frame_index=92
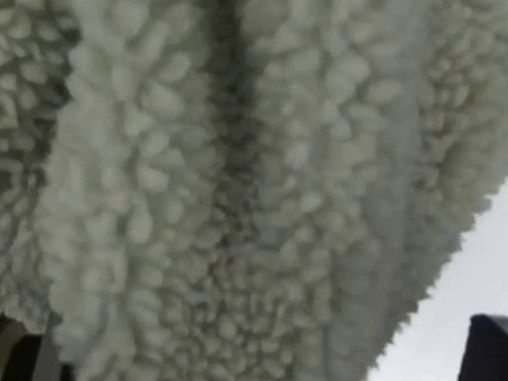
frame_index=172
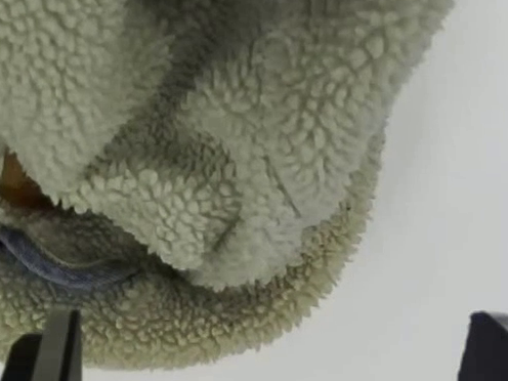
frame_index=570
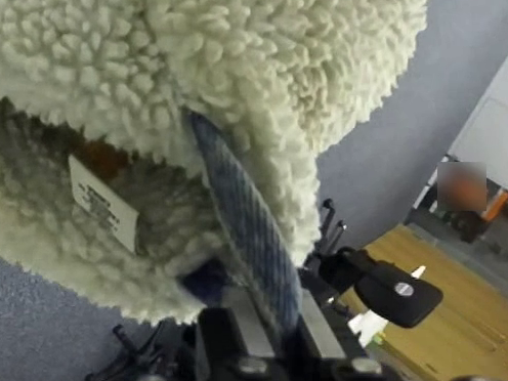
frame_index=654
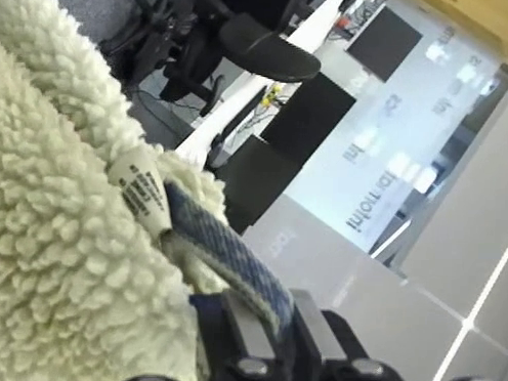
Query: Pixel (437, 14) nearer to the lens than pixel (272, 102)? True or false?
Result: False.
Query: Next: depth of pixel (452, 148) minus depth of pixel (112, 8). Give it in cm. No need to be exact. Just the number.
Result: 154
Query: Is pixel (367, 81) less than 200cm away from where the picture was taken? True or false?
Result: False.
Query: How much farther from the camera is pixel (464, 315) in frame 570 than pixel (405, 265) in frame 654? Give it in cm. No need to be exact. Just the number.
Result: 203
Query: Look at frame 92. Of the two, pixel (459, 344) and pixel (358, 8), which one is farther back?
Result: pixel (459, 344)
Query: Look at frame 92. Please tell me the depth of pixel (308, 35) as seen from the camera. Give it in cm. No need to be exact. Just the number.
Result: 11
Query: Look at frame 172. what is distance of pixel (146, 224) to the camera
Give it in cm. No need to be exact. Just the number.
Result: 26
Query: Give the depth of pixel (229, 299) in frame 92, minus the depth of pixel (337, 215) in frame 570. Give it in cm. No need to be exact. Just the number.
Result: -543
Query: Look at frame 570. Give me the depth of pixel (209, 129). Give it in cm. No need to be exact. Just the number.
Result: 14
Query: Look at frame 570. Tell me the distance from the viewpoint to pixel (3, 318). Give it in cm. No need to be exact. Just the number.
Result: 274
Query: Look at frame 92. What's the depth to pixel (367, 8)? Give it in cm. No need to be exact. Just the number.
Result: 11
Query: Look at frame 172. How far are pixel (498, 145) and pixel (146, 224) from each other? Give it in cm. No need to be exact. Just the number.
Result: 18
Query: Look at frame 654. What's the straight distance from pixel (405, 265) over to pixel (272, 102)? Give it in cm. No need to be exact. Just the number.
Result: 127
